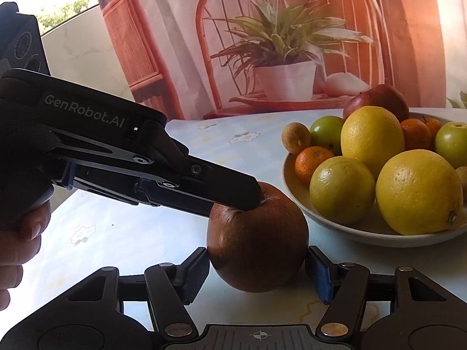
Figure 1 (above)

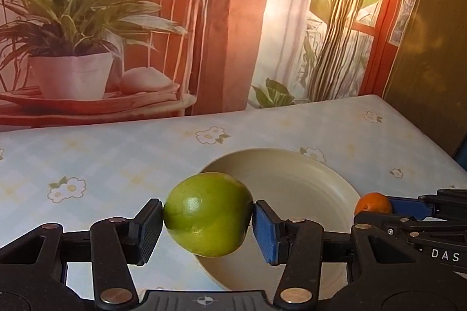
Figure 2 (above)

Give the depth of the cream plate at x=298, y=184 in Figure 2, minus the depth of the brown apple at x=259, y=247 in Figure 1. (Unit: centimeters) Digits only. 22.3
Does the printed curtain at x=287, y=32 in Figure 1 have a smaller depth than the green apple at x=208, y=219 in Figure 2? Nope
